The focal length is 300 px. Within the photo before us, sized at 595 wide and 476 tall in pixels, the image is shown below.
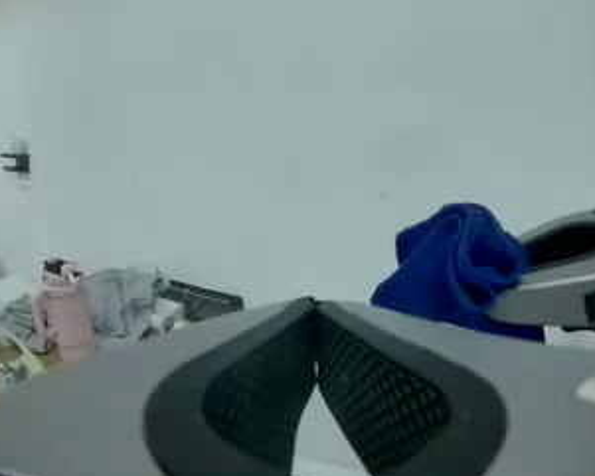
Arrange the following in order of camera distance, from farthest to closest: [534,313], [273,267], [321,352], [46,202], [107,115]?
[46,202], [107,115], [273,267], [534,313], [321,352]

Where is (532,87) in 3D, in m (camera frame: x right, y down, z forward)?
(0.609, -0.347, 0.574)

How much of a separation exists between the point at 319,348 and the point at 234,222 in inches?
33.45

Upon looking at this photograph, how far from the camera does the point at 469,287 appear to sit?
0.497 ft

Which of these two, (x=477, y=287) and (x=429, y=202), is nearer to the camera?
(x=477, y=287)

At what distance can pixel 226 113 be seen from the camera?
857 mm

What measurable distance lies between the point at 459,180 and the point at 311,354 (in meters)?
0.734

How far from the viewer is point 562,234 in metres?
0.169

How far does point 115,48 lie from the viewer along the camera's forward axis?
96.5 centimetres

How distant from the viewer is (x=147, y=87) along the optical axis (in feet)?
3.101

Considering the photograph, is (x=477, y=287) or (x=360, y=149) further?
(x=360, y=149)

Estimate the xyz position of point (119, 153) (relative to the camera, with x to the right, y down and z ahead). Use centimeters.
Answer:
(-71.2, -30.5, 105.3)

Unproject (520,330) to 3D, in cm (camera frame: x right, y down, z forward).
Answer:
(13.5, 6.5, 16.4)

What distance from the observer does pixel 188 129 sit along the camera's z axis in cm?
91.7

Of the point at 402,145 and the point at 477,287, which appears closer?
the point at 477,287

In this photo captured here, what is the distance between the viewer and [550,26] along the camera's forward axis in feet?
1.663

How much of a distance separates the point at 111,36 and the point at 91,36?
0.548 feet

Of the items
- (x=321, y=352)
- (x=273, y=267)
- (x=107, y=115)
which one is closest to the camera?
(x=321, y=352)

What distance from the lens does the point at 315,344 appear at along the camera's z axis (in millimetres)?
112

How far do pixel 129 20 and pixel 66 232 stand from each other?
1043 mm

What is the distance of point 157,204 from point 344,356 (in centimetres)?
107.9

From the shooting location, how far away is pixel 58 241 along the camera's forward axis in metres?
1.336

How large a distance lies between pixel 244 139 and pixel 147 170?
428 mm
